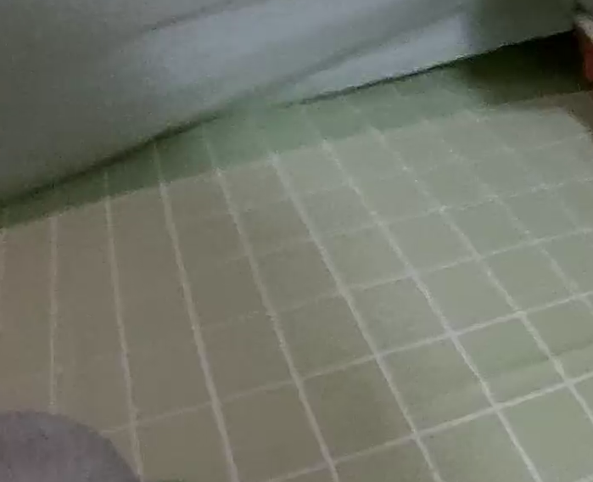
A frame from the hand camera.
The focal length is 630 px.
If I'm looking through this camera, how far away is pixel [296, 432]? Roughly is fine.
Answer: I'd say 0.25 meters.
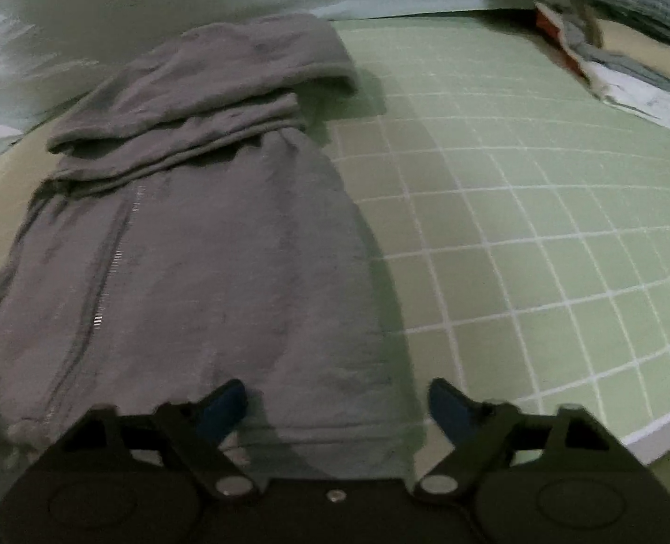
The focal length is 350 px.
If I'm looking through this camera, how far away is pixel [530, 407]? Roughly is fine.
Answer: I'd say 0.14 meters.
